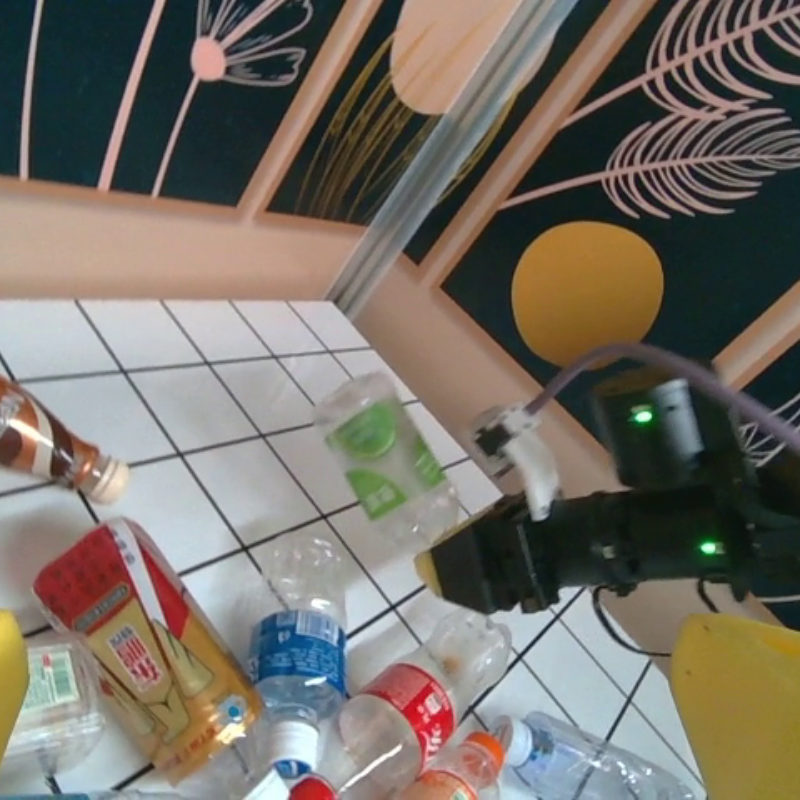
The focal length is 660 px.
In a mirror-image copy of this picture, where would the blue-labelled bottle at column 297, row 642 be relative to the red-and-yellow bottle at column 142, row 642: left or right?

Left

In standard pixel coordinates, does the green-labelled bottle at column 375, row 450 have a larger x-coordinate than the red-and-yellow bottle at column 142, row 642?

Yes

